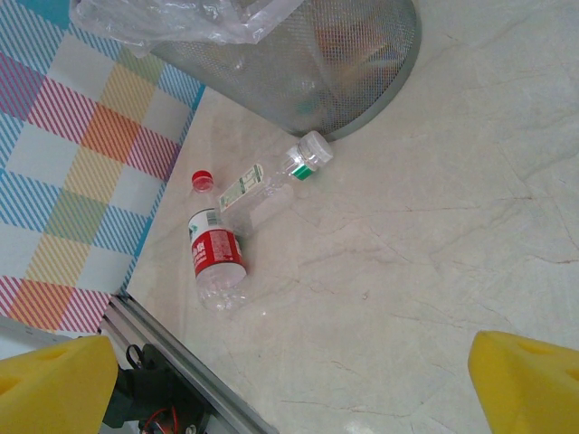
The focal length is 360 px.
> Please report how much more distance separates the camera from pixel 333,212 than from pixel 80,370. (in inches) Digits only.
12.8
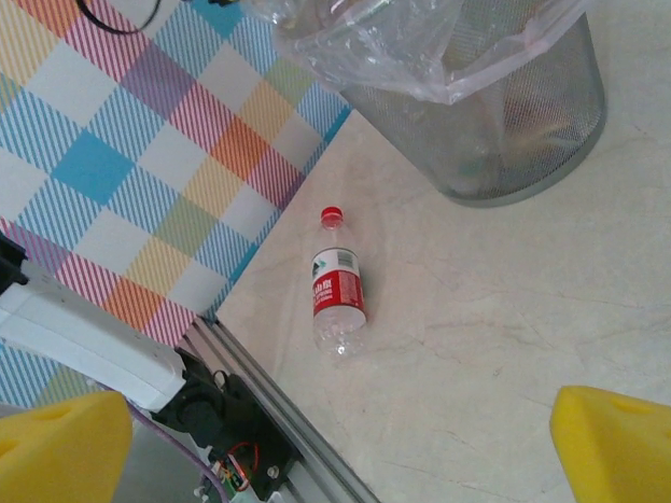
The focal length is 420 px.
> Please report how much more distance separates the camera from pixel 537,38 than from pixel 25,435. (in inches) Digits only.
10.1
